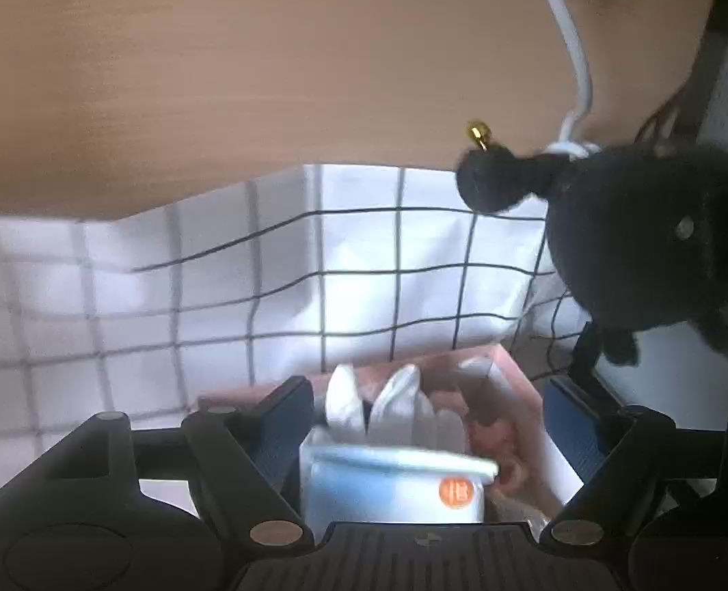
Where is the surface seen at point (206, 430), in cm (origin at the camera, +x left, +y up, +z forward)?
(3.1, -2.6, 9.3)

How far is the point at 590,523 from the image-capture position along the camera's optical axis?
62 millimetres

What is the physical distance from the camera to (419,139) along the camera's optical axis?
11.62 inches

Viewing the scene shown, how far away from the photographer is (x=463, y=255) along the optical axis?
0.291 meters

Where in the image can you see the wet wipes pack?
(391,482)

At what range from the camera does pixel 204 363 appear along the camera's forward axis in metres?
0.267

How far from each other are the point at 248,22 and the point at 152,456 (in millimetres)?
230

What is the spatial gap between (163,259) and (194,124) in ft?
0.250

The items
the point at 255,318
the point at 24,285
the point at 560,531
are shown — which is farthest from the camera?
the point at 255,318

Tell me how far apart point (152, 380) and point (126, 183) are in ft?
0.346

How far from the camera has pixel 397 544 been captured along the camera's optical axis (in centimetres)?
6.2

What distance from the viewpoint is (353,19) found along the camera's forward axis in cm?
25.4

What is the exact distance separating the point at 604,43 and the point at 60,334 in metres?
0.354

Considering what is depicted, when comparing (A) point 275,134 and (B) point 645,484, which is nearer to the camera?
(B) point 645,484

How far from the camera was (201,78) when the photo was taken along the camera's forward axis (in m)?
0.246

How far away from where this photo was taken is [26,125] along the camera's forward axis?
0.720 ft

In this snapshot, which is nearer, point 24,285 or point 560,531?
point 560,531

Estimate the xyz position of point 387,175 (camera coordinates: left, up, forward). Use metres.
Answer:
(-0.012, 0.062, 0.262)
